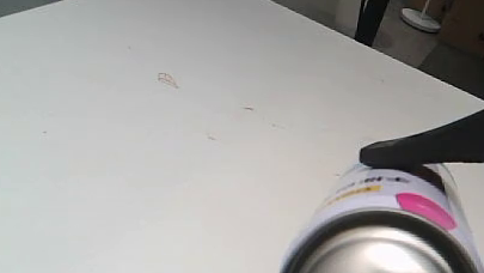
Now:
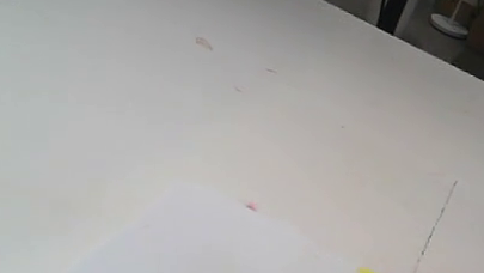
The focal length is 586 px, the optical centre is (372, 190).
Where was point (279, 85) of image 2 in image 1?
[259, 127]
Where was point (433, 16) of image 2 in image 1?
[403, 10]
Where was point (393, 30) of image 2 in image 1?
[372, 41]
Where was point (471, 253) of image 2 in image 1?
out of view
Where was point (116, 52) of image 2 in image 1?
[59, 100]
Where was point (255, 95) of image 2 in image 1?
[231, 142]
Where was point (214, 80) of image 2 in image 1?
[181, 128]
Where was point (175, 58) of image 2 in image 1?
[132, 102]
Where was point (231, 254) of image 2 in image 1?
out of view
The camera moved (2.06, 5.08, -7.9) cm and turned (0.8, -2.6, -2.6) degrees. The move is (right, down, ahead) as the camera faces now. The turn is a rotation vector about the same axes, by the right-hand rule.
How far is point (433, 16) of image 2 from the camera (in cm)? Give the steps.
Same point in image 1: (403, 10)
Lens distortion: small
With the camera's turn undone = (403, 10) rotated by (-0.8, 2.6, 2.6) degrees = (438, 20)
Shift in x = 438 - 433 = 5 px, too small to triangulate
Depth by eye ≈ 364.8 cm
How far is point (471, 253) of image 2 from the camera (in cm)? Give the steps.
Same point in image 1: out of view, so can't triangulate
Depth by eye ≈ 45.3 cm
